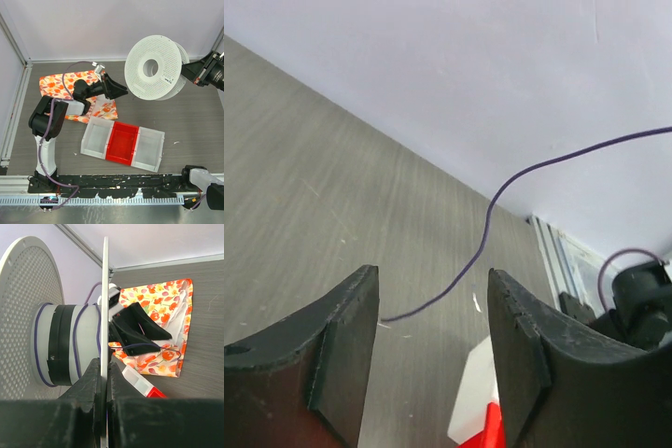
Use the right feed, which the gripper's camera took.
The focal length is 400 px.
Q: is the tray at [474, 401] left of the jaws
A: nope
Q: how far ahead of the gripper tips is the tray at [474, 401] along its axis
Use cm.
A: 1.9 cm
